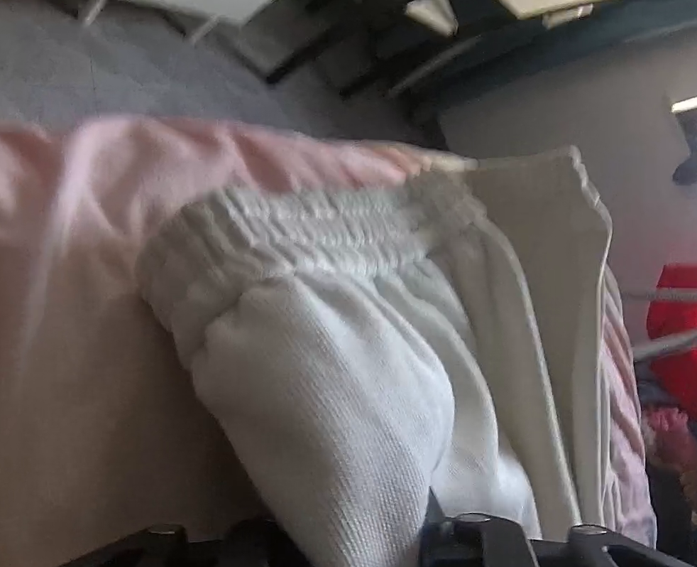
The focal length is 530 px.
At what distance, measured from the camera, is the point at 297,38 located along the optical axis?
58.70 inches

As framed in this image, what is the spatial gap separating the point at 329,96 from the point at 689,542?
156.9cm

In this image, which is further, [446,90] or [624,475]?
[446,90]

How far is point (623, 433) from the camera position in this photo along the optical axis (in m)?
0.580

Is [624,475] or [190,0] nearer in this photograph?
[624,475]

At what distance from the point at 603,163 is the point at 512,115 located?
0.371 m

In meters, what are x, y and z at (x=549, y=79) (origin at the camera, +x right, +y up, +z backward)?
(0.694, 0.749, -1.712)

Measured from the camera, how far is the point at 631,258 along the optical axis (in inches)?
62.40

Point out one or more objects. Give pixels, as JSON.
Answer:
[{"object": "white garment", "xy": [374, 384]}]

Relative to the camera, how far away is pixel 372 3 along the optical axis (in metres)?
1.138

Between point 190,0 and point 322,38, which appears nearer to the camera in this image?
point 190,0

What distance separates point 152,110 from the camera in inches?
40.27

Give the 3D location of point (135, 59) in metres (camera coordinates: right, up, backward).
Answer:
(-0.455, 0.495, -1.018)

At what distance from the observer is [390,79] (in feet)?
5.792

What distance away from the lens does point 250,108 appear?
49.23 inches

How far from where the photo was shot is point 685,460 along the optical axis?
1.239 metres

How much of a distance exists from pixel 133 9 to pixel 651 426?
5.605ft

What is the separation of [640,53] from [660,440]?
128.1 centimetres
